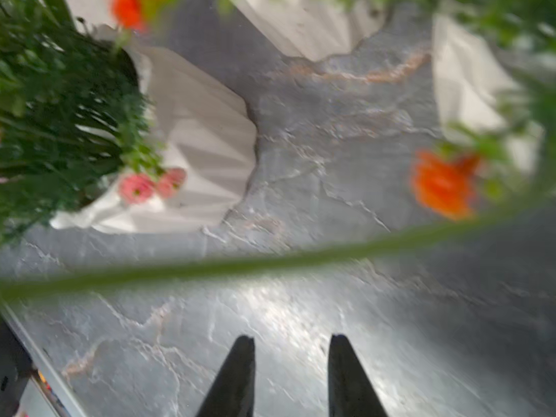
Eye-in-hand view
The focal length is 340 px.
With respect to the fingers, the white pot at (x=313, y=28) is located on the right.
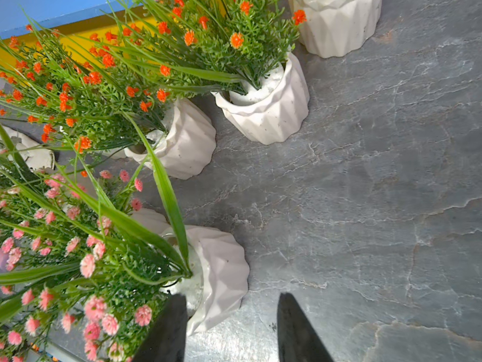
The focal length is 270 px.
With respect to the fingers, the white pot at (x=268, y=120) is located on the right.
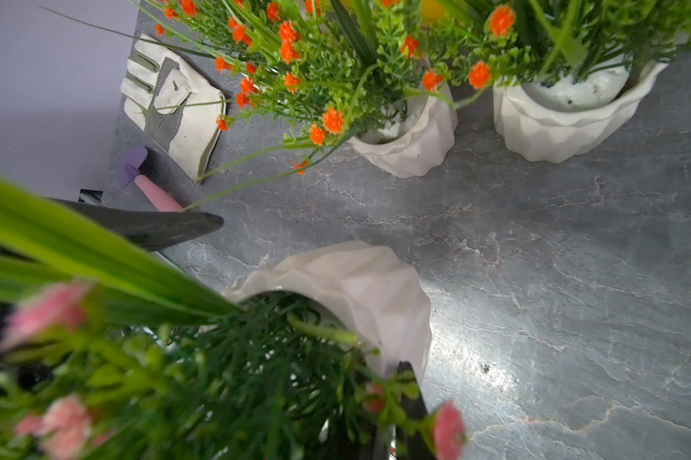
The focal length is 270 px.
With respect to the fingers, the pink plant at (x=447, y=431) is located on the right.
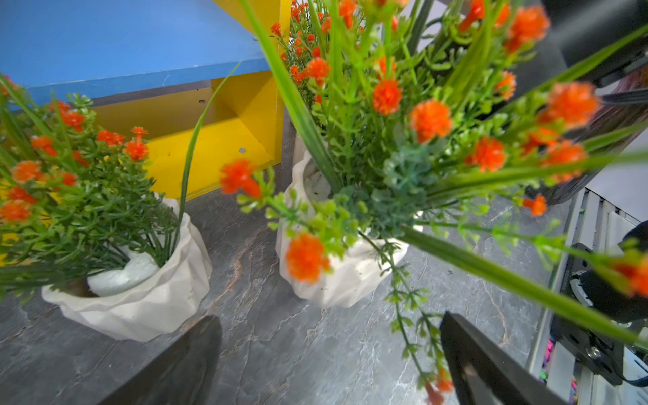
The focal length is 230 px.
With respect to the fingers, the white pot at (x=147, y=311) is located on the left.
